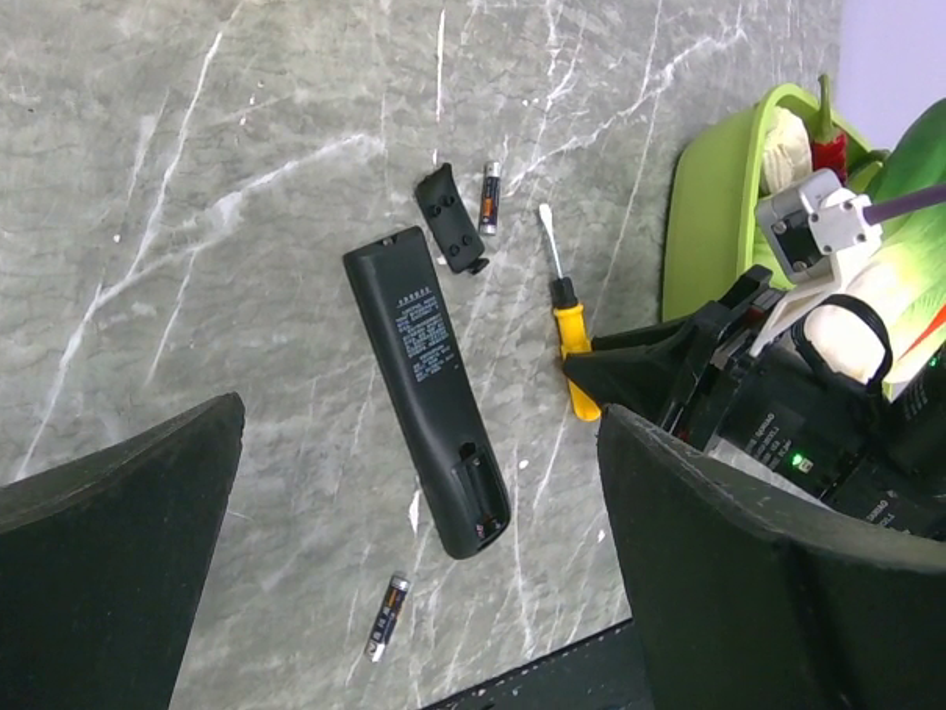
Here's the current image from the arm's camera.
[INFO] lateral correction for the short black cover @ (447, 218): 0.006 m to the right
[INFO] distance, fingertips to the green tray @ (696, 213): 0.378 m
[INFO] the short black cover @ (447, 218) range from camera: 0.340 m
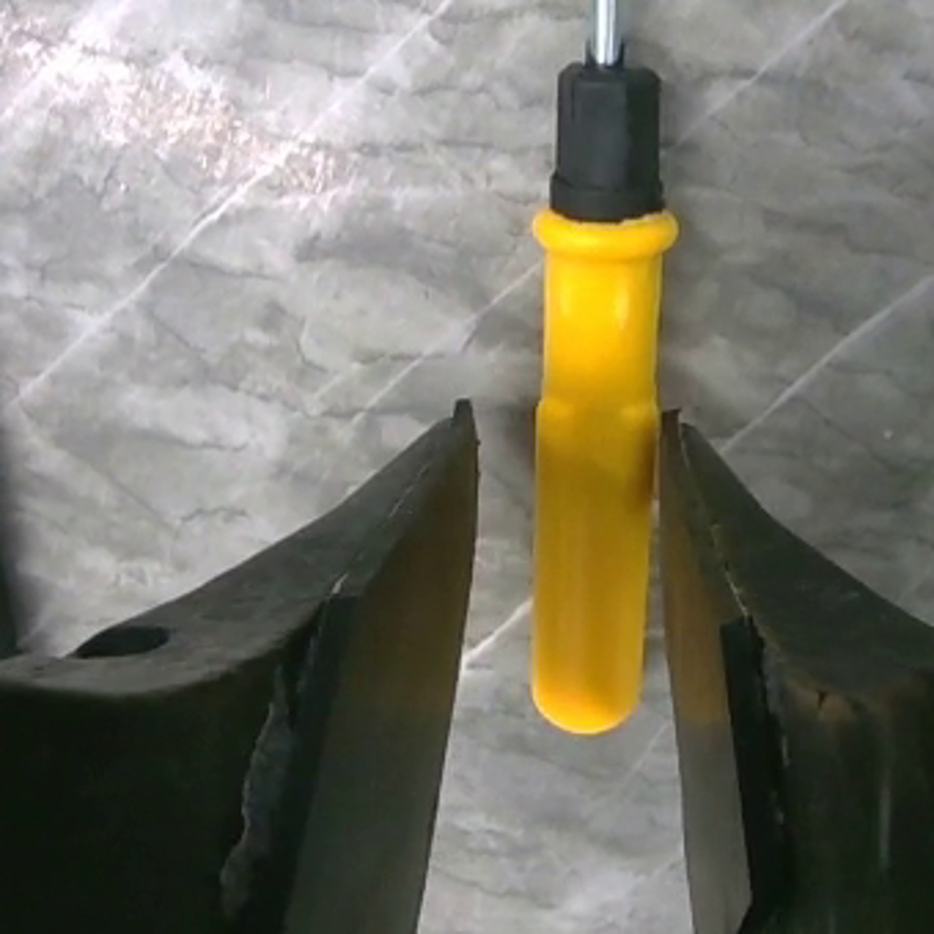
[INFO] lateral correction for the screwdriver @ (597, 484): 0.005 m to the right
[INFO] the screwdriver @ (597, 484) range from camera: 0.147 m
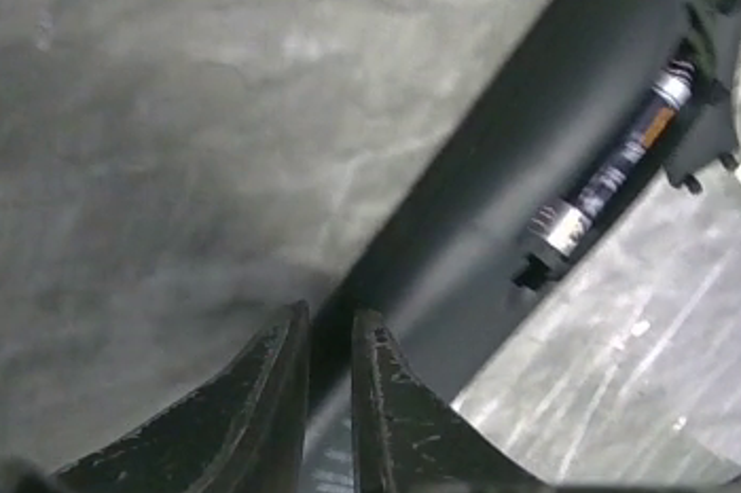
[INFO] lateral correction for the remote control @ (526, 191): 0.037 m to the right
[INFO] the remote control @ (526, 191) range from camera: 0.158 m
